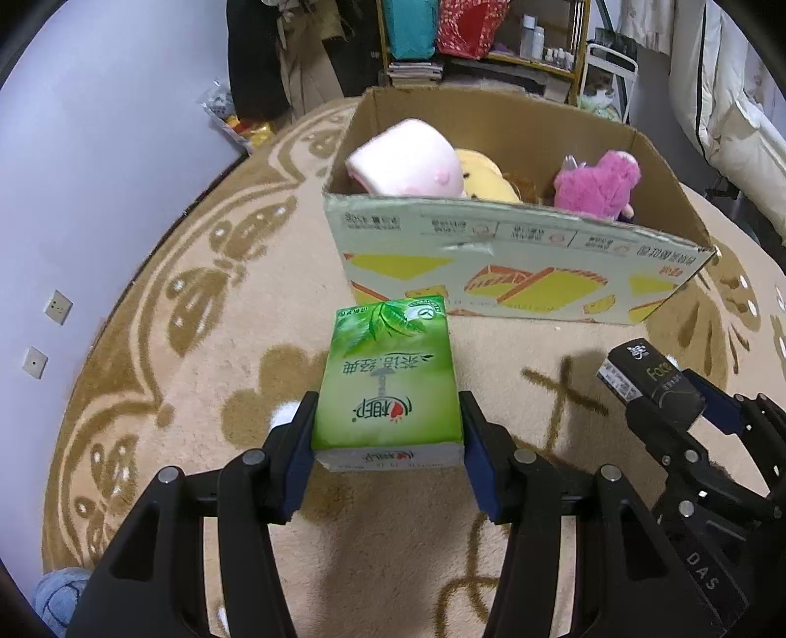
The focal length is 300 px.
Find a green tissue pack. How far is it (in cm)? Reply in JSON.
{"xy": [388, 411], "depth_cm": 9.9}
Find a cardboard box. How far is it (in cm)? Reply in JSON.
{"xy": [495, 260], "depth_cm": 15.3}
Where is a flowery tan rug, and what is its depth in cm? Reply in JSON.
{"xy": [216, 339], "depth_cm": 22.4}
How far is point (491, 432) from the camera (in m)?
0.090
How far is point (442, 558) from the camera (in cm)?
14.1
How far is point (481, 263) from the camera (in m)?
0.157
